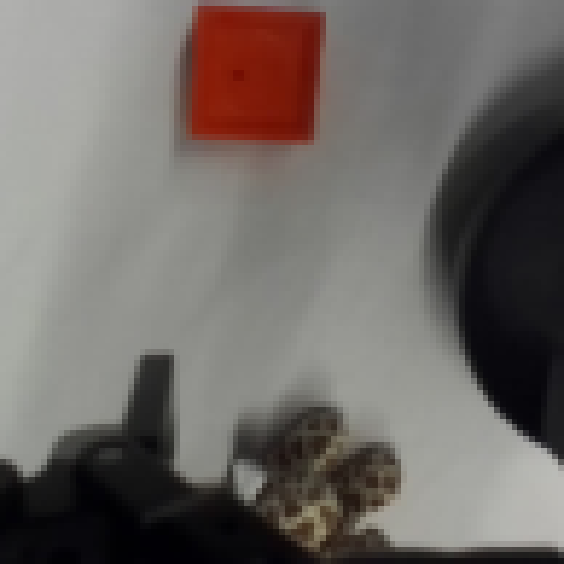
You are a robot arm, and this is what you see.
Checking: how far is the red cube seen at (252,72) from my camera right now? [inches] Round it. Approximately 12 in
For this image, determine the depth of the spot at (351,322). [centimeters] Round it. Approximately 39 cm
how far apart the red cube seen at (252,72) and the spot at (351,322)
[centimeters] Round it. Approximately 15 cm
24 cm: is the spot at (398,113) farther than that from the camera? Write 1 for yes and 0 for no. 1
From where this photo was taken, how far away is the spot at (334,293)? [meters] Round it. Approximately 0.38 m
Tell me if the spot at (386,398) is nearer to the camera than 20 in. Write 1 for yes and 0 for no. 1
